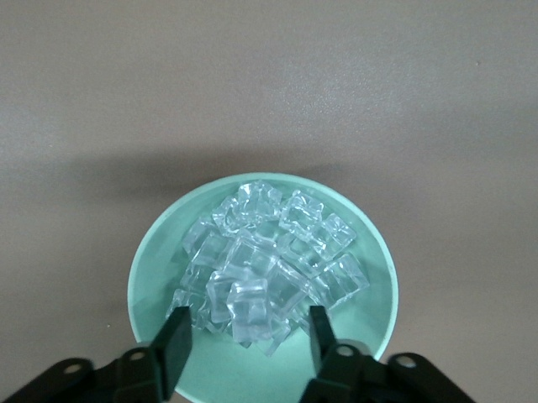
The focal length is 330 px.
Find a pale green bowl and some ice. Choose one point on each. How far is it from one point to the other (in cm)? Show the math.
Pale green bowl: at (223, 373), depth ≈ 18.6 cm
Ice: at (301, 211), depth ≈ 17.2 cm
Difference in the image plane ≈ 10.3 cm
Depth difference = 18.6 - 17.2 = 1.4 cm
Straight-line distance = √(difference in the image plane² + depth difference²) = √(10.3² + 1.4²) = 10.4 cm
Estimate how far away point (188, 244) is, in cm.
18.1
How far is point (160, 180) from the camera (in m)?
0.200
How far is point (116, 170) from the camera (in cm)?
19.8
